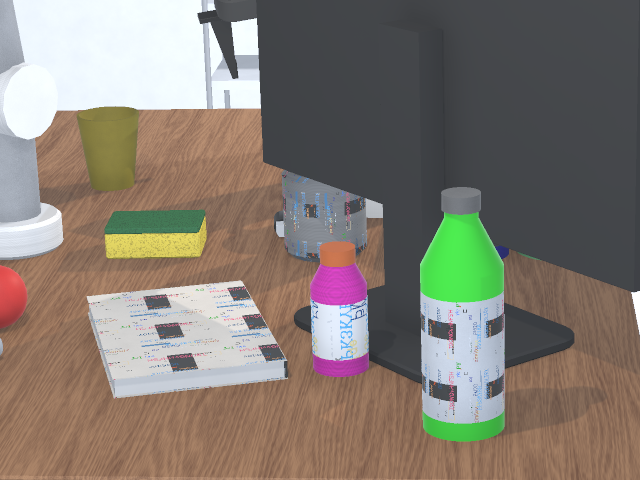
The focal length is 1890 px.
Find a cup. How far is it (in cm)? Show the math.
Location: (110, 146)
Endpoints: (83, 148), (136, 148)
Size in the image = 136 − 83 = 53 px
Actual size ≈ 6.0 cm
Distance from the camera = focal length × actual size / size in the image = 1890 × 6.0 / 53 = 214.0 cm
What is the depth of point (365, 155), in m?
1.706
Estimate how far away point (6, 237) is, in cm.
191.5
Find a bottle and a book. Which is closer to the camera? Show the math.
Bottle: at (462, 325), depth ≈ 142.7 cm
Book: at (183, 339), depth ≈ 164.1 cm
Comparison: 142.7 < 164.1
Answer: bottle
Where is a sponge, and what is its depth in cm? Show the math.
Location: (155, 234)
Endpoints: (105, 235), (205, 233)
Size in the image = √((205 − 105)² + (235 − 233)²) = 100 px
Actual size ≈ 10.1 cm
Distance from the camera = focal length × actual size / size in the image = 1890 × 10.1 / 100 = 190.9 cm
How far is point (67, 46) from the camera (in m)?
4.821
